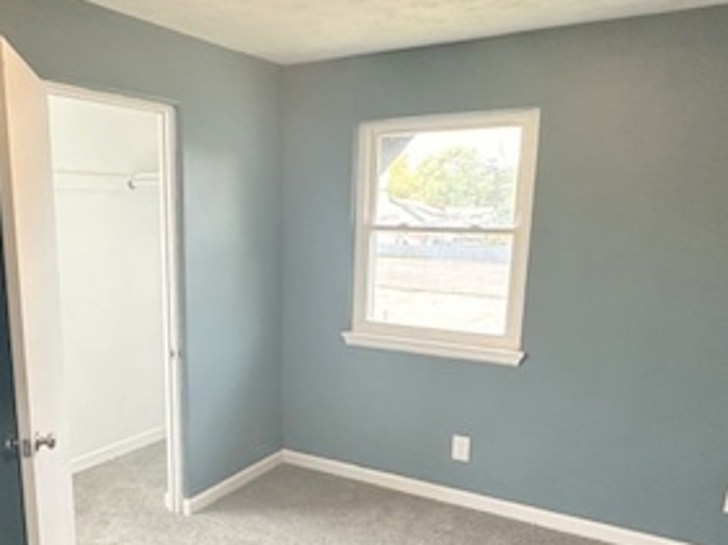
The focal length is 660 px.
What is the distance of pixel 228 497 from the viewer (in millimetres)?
3433

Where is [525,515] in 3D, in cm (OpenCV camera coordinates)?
(78, 124, 336)

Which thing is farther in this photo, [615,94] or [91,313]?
[91,313]

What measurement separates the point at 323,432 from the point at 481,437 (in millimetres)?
937

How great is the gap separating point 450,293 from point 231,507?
1604mm

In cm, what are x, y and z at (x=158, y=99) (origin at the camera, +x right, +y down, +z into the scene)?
(-92, -74, 291)

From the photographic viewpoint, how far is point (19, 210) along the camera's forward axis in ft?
5.94

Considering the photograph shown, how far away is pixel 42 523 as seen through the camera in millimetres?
1827

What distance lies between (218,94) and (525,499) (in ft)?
8.25

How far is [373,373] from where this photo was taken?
3.70 meters

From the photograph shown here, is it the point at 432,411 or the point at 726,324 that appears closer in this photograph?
the point at 726,324

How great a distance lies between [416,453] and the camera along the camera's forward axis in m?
3.61

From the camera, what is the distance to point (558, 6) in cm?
289

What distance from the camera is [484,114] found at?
3401 mm

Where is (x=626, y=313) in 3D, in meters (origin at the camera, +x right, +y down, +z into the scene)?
(1.12, 0.21, 3.15)

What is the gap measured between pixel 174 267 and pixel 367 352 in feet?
3.95

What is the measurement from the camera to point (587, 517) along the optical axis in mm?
3246

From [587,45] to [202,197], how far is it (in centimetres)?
182

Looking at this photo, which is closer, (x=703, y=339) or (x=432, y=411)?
(x=703, y=339)

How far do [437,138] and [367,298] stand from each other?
35.3 inches

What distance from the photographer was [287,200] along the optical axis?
12.6ft
